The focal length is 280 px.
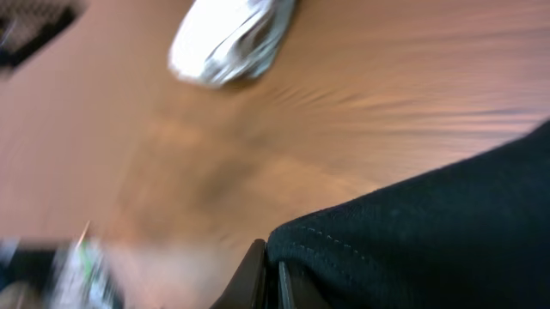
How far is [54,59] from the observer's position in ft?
2.22

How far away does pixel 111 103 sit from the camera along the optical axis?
2.556 ft

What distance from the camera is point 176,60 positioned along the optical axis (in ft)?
2.10

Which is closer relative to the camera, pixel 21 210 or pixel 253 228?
pixel 253 228

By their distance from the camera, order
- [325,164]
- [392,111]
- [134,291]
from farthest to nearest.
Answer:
1. [134,291]
2. [325,164]
3. [392,111]

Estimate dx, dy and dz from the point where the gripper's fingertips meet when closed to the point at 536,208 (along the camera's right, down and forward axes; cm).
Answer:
(18.6, 0.4, 10.0)

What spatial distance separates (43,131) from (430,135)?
2.800ft

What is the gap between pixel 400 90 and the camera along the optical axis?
14.55 inches

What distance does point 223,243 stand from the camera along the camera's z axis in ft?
1.61

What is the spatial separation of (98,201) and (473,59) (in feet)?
3.09

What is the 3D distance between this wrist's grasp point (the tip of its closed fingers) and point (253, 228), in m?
0.37

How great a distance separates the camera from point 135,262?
2.153 feet

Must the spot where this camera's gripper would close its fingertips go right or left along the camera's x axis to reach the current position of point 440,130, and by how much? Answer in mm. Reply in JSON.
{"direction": "right", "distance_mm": 196}

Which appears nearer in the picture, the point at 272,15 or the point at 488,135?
the point at 488,135

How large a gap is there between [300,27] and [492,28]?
31.2 centimetres

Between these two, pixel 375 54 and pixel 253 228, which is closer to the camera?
pixel 375 54

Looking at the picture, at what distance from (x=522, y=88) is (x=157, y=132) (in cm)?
77.1

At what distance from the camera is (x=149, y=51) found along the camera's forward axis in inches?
31.90

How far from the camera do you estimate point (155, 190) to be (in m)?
0.70

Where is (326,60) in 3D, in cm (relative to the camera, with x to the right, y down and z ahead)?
(9.2, -15.6, 46.9)

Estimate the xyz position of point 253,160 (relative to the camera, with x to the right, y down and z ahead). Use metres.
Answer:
(-0.035, 0.014, 0.507)

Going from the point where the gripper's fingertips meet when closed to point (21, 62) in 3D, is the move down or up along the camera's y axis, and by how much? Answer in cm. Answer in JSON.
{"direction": "up", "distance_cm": 10.6}

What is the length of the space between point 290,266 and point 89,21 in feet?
2.84

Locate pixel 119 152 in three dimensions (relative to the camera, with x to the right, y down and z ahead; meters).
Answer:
(-0.459, -0.003, 0.829)

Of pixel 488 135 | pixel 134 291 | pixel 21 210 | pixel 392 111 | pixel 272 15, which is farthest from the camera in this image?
pixel 21 210

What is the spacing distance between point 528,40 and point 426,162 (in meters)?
0.16

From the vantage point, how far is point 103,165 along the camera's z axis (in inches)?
32.02
